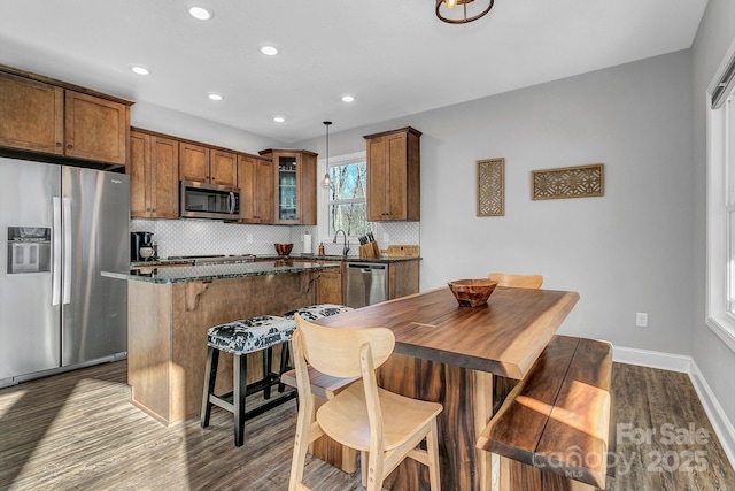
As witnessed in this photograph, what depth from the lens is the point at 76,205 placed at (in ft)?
10.6

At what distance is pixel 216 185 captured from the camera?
462 centimetres

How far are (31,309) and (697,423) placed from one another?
495 centimetres

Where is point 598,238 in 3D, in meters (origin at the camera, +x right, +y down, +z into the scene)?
(2.20, -0.07, 3.41)

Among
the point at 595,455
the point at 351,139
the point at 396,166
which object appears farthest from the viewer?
the point at 351,139

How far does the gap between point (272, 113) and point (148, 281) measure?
320 cm

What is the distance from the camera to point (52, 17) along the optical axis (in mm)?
2605

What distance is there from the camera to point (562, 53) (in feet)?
10.3

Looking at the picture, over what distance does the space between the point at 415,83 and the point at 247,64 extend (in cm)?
166

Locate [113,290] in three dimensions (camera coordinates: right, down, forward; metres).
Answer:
(-2.46, 0.43, 3.46)

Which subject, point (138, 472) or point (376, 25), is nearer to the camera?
point (138, 472)

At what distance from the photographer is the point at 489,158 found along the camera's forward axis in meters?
4.02

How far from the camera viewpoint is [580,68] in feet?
11.2

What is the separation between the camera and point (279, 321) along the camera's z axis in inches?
90.8

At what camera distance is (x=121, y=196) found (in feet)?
11.6

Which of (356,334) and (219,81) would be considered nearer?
(356,334)

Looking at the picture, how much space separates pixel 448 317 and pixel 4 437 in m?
2.67

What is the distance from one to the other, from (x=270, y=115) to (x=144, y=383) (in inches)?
137

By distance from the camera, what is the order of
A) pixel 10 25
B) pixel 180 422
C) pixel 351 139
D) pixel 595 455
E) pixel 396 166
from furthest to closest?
pixel 351 139 → pixel 396 166 → pixel 10 25 → pixel 180 422 → pixel 595 455

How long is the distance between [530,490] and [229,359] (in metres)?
1.96

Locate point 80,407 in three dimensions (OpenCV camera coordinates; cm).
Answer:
(-199, 112, 248)

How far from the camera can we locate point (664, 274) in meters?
3.13
